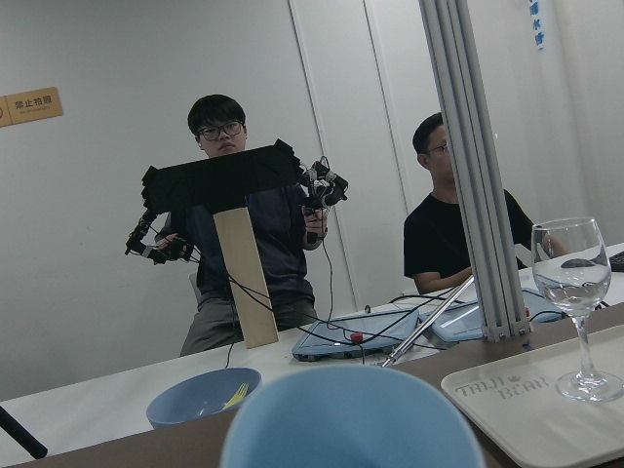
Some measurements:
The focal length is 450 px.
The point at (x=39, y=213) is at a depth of 240.5 centimeters.
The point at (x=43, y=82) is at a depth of 240.8 centimeters.
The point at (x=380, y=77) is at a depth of 261.8 centimeters.
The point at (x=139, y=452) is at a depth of 60.6 centimeters.
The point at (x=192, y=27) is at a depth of 248.4 centimeters.
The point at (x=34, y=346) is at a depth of 245.3 centimeters.
